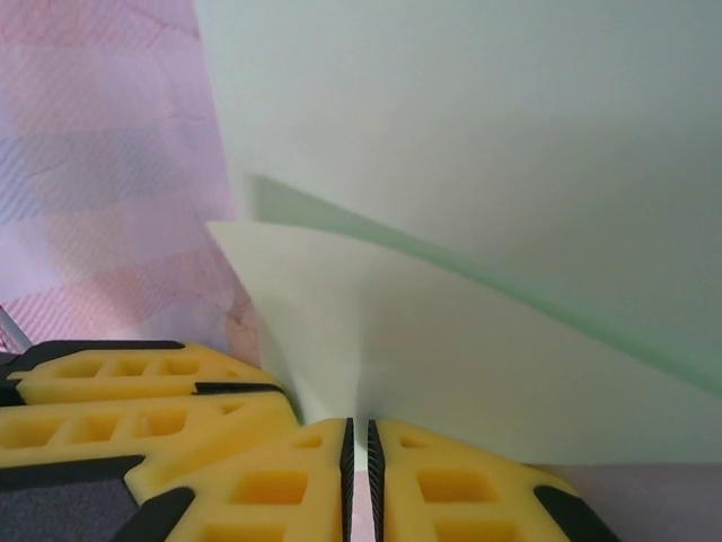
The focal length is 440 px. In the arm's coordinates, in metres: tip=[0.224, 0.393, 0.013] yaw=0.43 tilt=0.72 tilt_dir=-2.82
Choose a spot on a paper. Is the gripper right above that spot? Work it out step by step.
Paper: pixel (475, 169)
Going straight down, the gripper lands at: (369, 434)
Error right in the picture: about 0.019 m
Error up in the picture: about 0.057 m
Picture right, in the arm's axes = (cos(yaw), sin(yaw)) = (cos(0.43), sin(0.43)) = (0.909, 0.417)
Picture up, in the arm's axes = (-sin(yaw), cos(yaw)) = (-0.417, 0.909)
Move = error right * picture right + error up * picture up = 0.019 * (0.909, 0.417) + 0.057 * (-0.417, 0.909) = (-0.006, 0.060) m
New position = tip + move = (0.224, 0.393) + (-0.006, 0.060) = (0.218, 0.453) m
Distance to move = sqrt((-0.006)^2 + 0.060^2) = 0.060 m
Lined up (within 0.02 m)? 0.060 >= 0.02, so no
